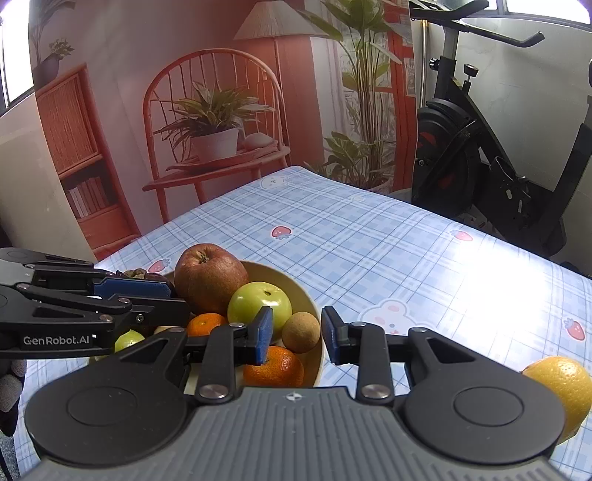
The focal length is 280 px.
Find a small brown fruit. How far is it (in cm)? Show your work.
Position in the image: (300, 333)
Opposite edges: (290, 350), (312, 315)
Size in pixels = √((312 − 290)² + (350 − 315)²) = 41 px
Real size ≈ 2.7 cm
Distance from the camera = focal length × real size / size in pixels = 280 × 2.7 / 41 = 18.4 cm
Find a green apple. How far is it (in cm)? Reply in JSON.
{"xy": [251, 296], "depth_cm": 18.6}
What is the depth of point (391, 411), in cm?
5.0
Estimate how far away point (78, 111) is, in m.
0.561
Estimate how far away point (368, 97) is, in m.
0.806
